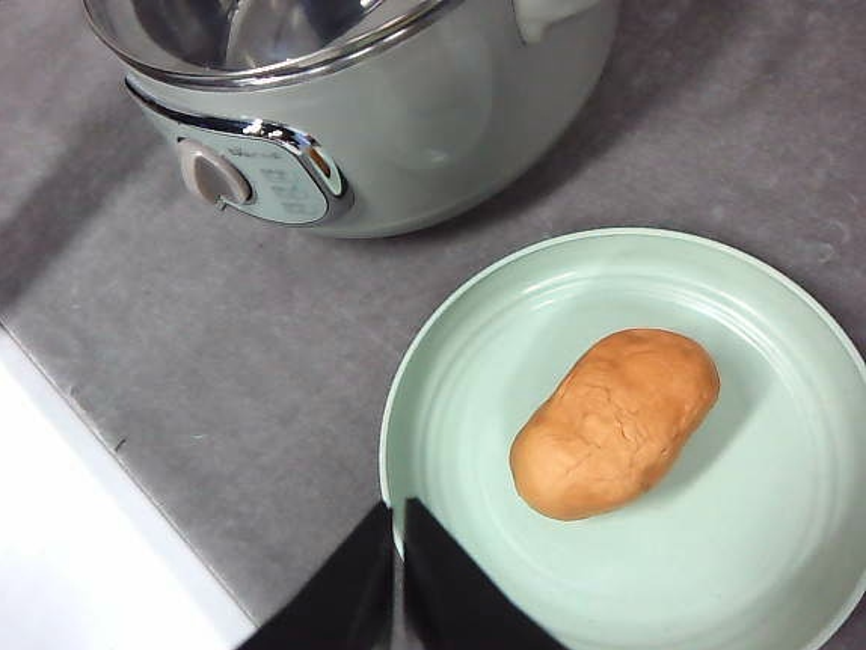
How long is the potato in actual size (inches)? Answer: about 3.5 inches
4 inches wide hole, the potato pass or not
Answer yes or no. Answer: yes
What is the distance between the potato at pixel column 616, row 424 and the plate at pixel column 747, row 605, measured point to point (inches)? Answer: about 3.5 inches
How far is the steamer from where the picture was taken (inches)? Answer: about 11.3 inches
